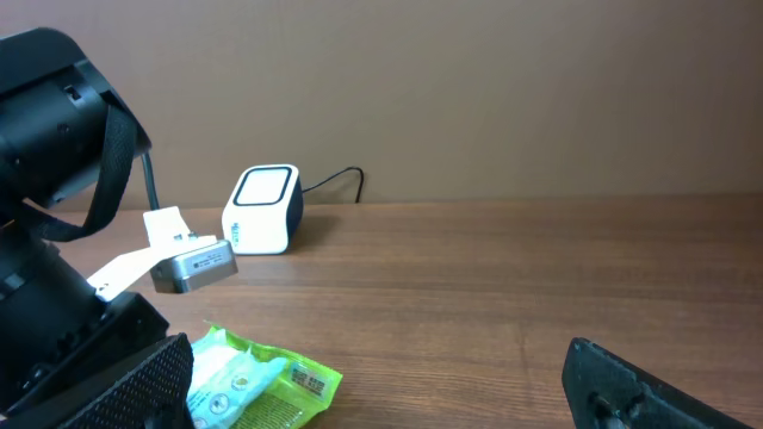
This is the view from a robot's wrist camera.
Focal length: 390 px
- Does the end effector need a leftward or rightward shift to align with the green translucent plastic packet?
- Left
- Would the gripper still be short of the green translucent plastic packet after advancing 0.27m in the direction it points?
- No
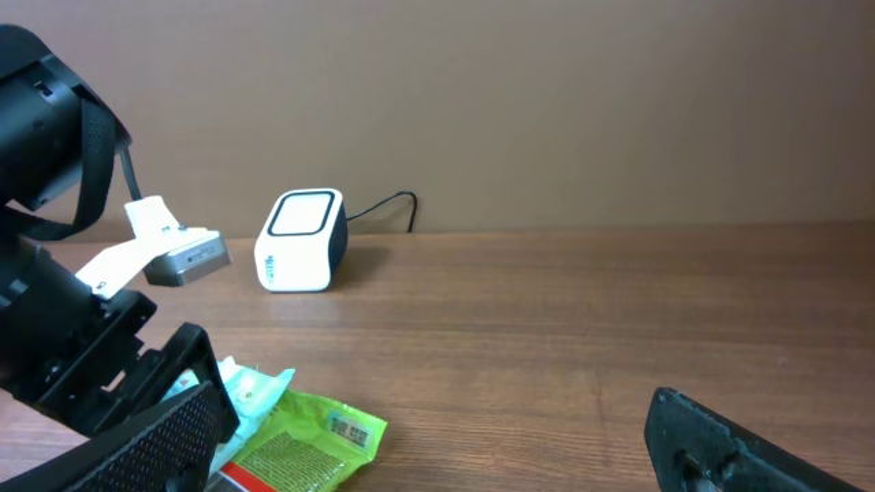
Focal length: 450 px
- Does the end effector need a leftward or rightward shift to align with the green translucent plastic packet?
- Left
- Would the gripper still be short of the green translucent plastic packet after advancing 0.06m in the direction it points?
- Yes
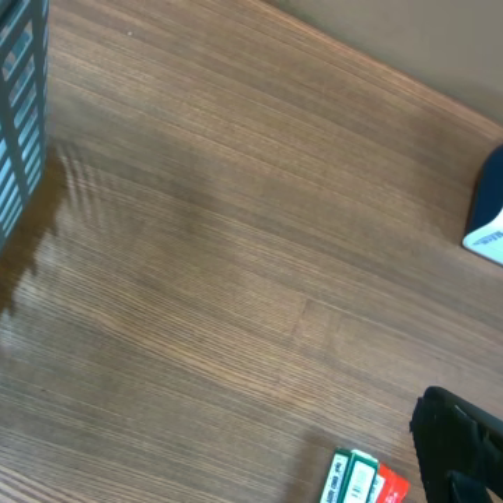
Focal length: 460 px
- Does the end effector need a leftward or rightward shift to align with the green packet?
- Right
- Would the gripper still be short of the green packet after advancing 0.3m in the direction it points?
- No
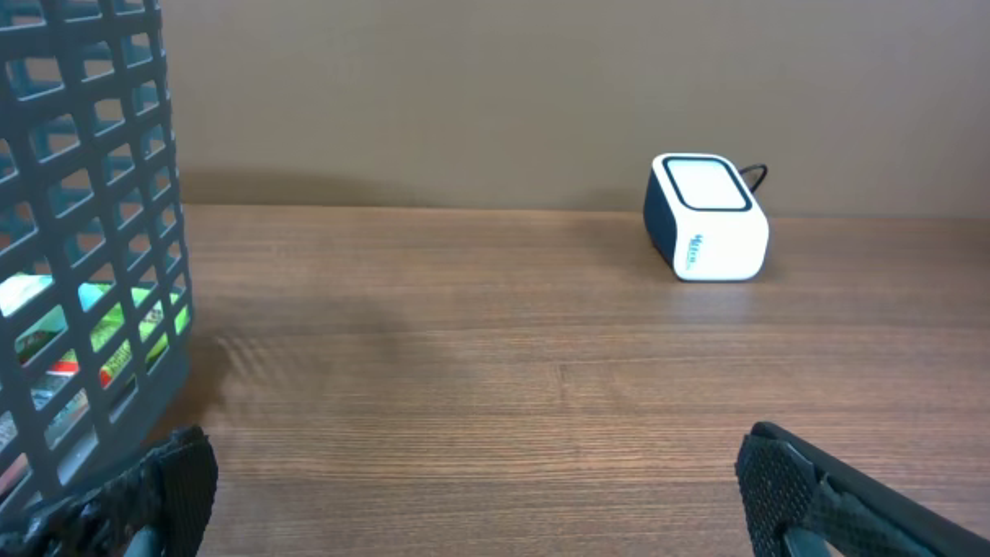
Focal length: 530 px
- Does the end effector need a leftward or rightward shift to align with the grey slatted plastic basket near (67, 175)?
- Left
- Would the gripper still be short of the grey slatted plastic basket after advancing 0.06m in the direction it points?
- Yes
